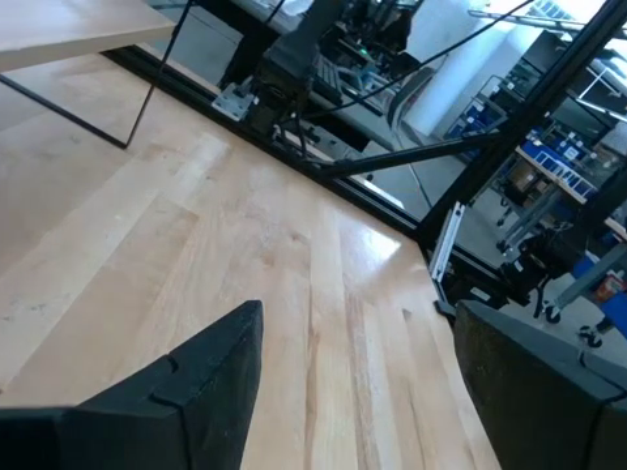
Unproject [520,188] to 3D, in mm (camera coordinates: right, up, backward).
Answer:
(2141, 480, -4347)

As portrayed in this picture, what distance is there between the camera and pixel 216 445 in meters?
0.072

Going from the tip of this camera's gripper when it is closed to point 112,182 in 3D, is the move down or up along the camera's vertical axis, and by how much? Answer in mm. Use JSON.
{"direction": "up", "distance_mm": 73}

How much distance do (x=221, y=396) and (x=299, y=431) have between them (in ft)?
0.881

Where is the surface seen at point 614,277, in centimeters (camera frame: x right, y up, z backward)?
(247.5, -34.8, -342.7)

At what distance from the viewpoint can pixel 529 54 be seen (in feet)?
13.189

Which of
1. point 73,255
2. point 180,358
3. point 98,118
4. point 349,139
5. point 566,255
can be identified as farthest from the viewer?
point 349,139

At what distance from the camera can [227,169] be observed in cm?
58.8

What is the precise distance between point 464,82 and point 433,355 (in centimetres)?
434.7

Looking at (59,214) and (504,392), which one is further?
(59,214)

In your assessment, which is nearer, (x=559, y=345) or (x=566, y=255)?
(x=559, y=345)

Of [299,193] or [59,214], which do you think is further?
[299,193]

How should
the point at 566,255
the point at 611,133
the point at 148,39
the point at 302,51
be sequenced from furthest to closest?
the point at 611,133, the point at 566,255, the point at 302,51, the point at 148,39

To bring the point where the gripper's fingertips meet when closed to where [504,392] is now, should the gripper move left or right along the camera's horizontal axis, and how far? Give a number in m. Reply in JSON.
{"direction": "right", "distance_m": 0.027}

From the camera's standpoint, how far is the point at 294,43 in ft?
2.159

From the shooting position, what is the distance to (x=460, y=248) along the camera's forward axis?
83.6 cm

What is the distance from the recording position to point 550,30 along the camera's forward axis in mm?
3859

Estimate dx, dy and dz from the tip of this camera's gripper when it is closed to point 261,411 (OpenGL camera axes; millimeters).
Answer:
(-49, -110, -200)

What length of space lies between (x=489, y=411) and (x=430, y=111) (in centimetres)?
472.1

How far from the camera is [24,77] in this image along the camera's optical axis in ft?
1.553

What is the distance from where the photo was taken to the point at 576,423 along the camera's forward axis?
62 mm

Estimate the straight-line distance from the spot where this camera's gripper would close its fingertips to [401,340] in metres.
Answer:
0.408

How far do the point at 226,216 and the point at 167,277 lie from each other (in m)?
0.145

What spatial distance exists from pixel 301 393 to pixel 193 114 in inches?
19.19

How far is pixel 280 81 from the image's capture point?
0.674 metres

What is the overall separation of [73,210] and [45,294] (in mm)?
100

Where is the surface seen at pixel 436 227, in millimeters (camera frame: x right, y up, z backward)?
(226, 13, -774)
